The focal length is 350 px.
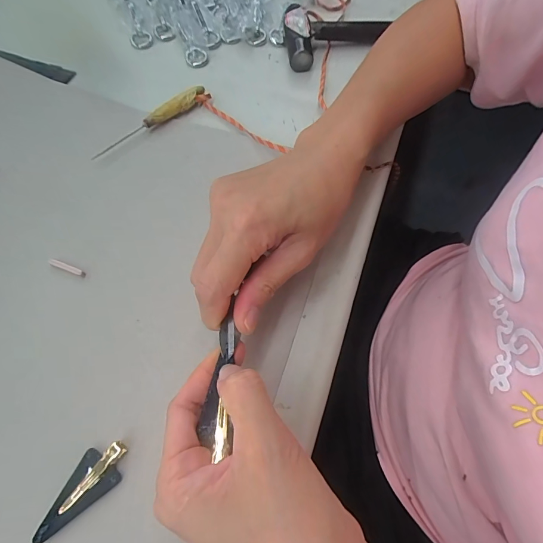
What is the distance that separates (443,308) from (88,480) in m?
0.302

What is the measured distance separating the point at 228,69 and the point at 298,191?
23.1cm

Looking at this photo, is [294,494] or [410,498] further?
[410,498]

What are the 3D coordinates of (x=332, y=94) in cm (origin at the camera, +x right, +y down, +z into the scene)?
(6.1, -17.7, 35.3)

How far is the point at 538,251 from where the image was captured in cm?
19.7

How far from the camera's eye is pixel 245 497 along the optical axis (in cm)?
14.3

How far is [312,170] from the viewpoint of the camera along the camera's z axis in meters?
0.219

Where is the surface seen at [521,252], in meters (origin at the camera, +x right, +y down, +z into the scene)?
(0.146, -0.011, 0.207)

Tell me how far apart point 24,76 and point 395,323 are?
0.441 meters

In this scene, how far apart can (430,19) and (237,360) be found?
0.299m

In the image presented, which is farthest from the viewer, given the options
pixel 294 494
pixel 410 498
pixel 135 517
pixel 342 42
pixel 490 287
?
pixel 342 42

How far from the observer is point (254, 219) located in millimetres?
189

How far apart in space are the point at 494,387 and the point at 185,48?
1.318 feet

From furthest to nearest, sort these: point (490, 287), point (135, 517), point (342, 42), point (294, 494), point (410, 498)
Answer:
1. point (342, 42)
2. point (410, 498)
3. point (490, 287)
4. point (135, 517)
5. point (294, 494)

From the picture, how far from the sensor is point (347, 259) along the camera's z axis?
0.272 m

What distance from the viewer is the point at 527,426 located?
18.3 cm

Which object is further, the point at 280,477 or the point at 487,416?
the point at 487,416

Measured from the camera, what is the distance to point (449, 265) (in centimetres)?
36.6

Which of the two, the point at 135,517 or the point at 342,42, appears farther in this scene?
the point at 342,42

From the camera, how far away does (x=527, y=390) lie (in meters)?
0.194

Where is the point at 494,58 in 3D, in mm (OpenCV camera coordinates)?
(165, -157, 261)

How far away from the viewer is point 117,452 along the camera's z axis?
0.205 metres

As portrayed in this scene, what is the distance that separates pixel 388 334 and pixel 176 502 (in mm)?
260
